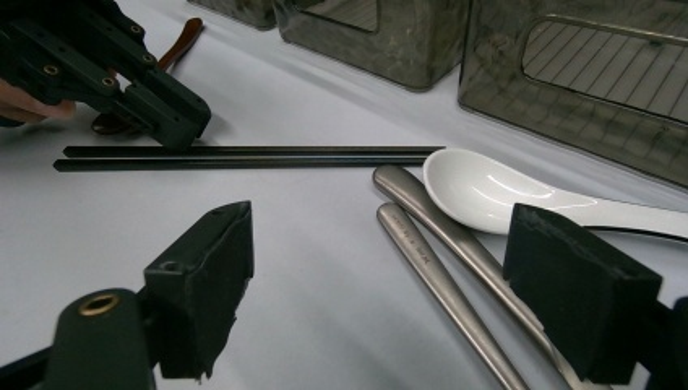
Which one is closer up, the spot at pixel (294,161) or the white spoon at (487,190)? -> the white spoon at (487,190)
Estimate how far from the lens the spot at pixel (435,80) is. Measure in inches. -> 9.0 inches
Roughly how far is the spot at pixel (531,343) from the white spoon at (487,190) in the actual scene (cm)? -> 6.5 centimetres
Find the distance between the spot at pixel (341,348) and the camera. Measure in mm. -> 131 millimetres
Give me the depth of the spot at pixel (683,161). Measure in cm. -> 15.0 centimetres
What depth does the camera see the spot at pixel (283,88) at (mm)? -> 253 millimetres
